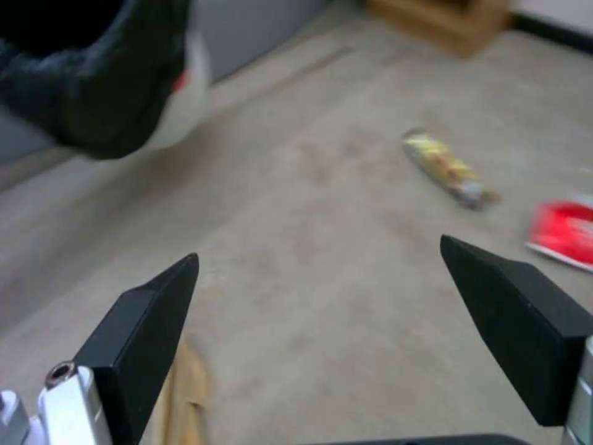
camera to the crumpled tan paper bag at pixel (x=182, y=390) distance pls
about 41.8 centimetres

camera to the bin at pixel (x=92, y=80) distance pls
about 36.8 centimetres

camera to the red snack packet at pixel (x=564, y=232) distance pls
about 52.7 centimetres

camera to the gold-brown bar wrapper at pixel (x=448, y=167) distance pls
about 64.9 centimetres

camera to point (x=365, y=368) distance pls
about 43.6 centimetres

